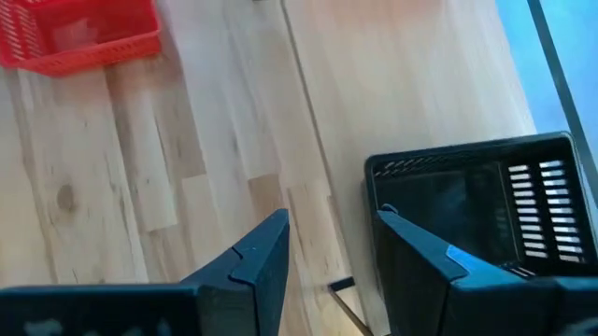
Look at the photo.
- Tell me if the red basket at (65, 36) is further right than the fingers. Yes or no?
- No.
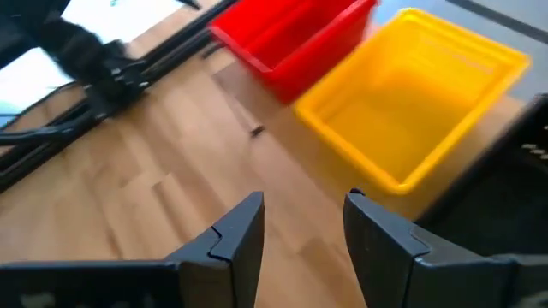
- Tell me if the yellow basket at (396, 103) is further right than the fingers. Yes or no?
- Yes.
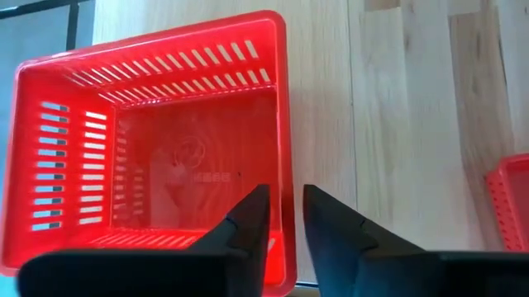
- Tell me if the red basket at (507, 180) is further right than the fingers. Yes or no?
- Yes.
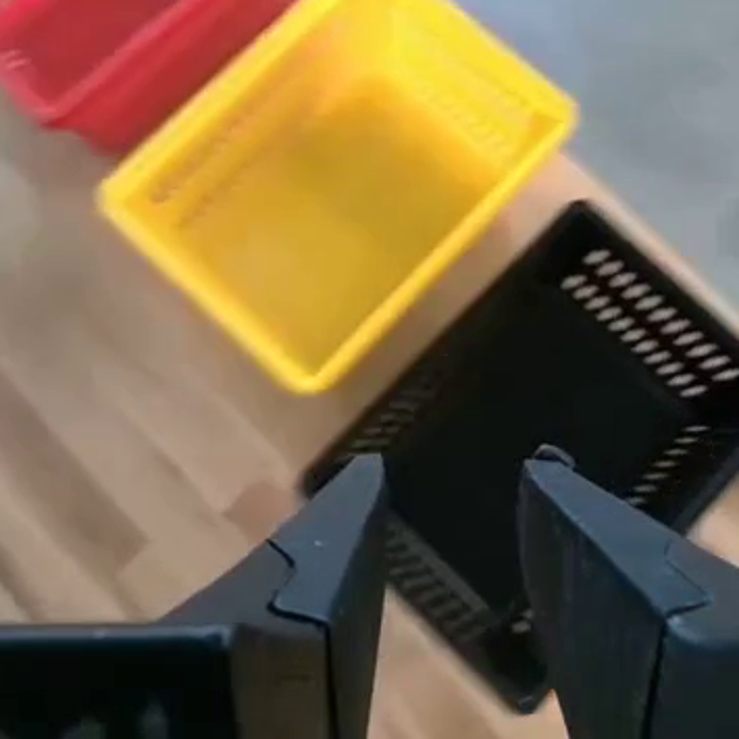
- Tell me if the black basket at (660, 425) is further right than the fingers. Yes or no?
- Yes.
